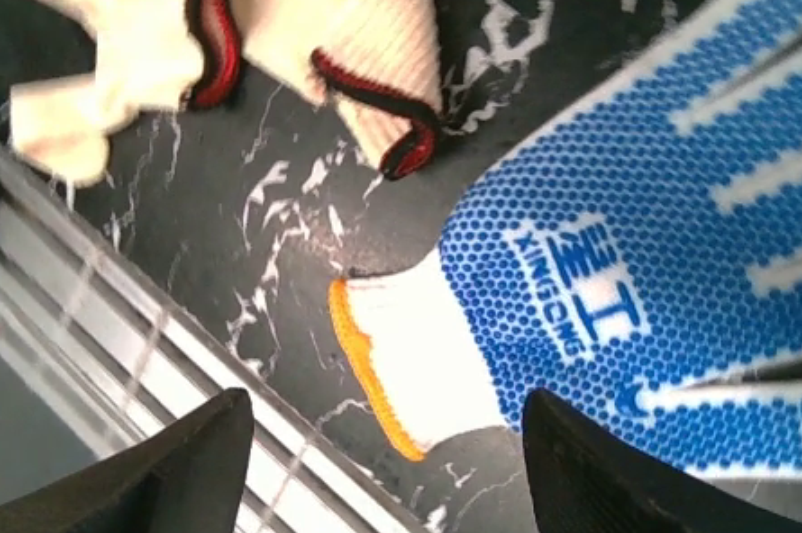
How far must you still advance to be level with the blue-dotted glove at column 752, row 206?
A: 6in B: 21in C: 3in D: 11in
C
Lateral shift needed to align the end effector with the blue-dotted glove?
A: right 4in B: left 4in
A
